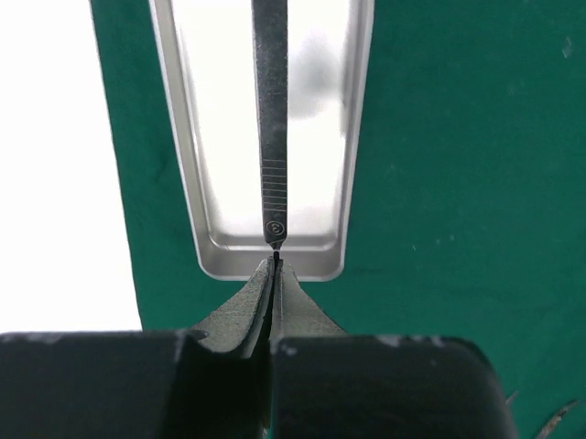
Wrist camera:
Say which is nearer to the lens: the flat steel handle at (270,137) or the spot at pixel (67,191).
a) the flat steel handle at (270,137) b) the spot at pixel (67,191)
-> a
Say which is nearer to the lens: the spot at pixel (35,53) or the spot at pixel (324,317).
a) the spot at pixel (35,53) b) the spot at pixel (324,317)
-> b
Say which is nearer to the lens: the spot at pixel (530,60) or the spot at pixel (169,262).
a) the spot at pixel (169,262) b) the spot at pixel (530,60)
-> b
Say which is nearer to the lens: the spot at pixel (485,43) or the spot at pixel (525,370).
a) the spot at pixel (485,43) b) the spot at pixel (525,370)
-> a
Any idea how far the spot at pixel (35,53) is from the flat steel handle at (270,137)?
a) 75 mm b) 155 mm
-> b
